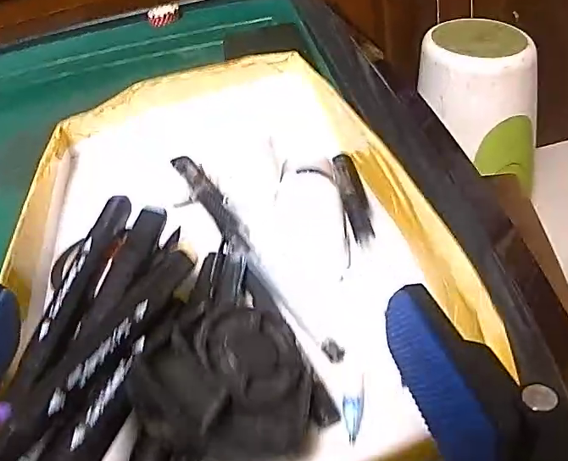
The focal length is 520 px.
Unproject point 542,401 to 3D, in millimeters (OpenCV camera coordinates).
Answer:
(45, 31, 79)

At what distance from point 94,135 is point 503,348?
30.9 cm

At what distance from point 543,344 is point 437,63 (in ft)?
3.10

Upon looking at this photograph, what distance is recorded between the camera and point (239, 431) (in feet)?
0.55

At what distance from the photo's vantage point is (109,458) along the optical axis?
18.2 centimetres

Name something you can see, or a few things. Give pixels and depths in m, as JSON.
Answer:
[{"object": "white-green stool", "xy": [479, 91], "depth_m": 1.013}, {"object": "pen", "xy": [353, 409], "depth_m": 0.198}, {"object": "white floor", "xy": [89, 159], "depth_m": 0.356}]

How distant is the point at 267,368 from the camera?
0.612 feet

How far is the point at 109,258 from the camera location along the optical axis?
0.25 meters

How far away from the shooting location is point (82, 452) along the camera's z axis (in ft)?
0.51

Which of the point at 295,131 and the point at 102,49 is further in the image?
the point at 102,49

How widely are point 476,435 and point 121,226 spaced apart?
0.750ft

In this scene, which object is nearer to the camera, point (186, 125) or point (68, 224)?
point (68, 224)

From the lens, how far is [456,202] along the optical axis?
286 mm

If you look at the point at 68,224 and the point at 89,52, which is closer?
the point at 68,224

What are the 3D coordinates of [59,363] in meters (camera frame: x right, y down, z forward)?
(-0.084, 0.054, 0.184)

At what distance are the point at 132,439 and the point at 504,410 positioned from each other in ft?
0.50

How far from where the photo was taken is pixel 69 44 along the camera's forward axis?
22.93 inches

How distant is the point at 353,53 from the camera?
442mm
